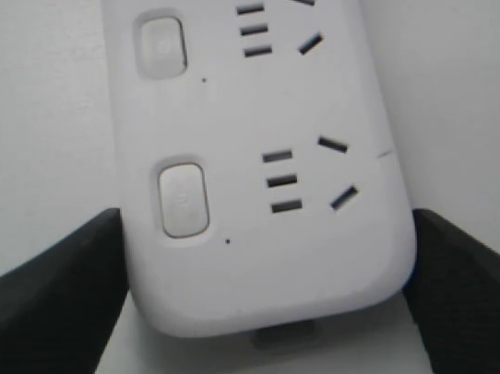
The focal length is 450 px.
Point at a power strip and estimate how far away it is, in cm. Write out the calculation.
Pixel: (266, 212)
Opposite edges: (116, 141), (385, 112)
Size in pixels = √((385 − 116)² + (141 − 112)²) = 271 px
True size ≈ 7.6 cm
Distance = focal length × true size / size in pixels = 450 × 7.6 / 271 = 12.6 cm
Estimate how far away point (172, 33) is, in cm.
13.5
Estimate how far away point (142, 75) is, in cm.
13.3
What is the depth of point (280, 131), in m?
0.12
